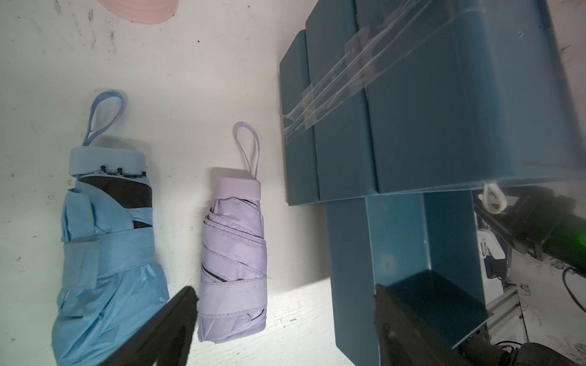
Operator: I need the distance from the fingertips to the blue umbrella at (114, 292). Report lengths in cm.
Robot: 15.2 cm
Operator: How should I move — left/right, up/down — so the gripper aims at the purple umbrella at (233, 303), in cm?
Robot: Left by 5.7 cm, then down by 11.0 cm
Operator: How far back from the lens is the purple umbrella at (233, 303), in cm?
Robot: 20.8 cm
